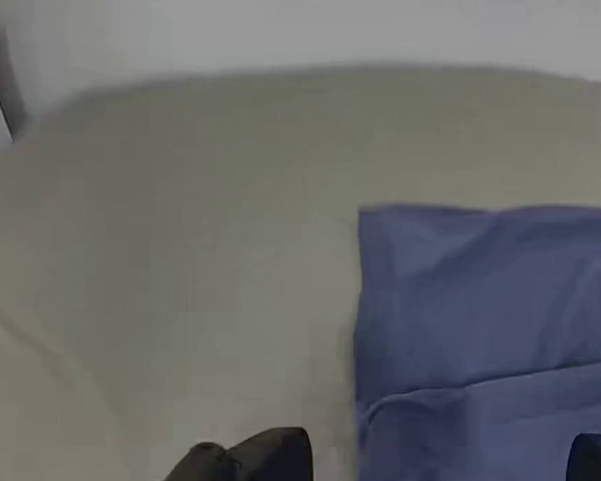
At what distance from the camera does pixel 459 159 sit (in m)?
0.448

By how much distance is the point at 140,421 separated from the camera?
0.265m

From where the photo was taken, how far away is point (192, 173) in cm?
50.3

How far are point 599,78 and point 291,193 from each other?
0.853 m

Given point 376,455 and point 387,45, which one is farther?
point 387,45

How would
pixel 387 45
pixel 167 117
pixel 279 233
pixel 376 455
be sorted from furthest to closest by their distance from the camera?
pixel 387 45 → pixel 167 117 → pixel 279 233 → pixel 376 455

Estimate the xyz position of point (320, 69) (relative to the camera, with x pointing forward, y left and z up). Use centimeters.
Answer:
(77.4, -2.2, 34.5)

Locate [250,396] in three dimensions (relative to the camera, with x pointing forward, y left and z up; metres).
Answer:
(0.266, 0.039, -0.105)

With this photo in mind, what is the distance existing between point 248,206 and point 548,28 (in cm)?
78.0

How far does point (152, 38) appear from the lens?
848 mm

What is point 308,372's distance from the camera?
0.893ft

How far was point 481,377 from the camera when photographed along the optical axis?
0.774ft

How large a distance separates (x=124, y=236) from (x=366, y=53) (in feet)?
2.120

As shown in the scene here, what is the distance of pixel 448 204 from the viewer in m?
0.384

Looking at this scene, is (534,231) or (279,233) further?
(279,233)

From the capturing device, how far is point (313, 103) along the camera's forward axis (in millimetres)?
627

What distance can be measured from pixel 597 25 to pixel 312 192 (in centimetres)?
81.4

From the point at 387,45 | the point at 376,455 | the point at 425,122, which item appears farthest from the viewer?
the point at 387,45

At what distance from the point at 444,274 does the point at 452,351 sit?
0.066 metres

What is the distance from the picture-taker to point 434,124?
0.527 metres

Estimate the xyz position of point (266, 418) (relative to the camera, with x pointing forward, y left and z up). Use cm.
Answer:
(25.2, 2.9, -11.6)

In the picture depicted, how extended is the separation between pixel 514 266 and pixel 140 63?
94.4cm

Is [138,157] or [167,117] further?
[167,117]
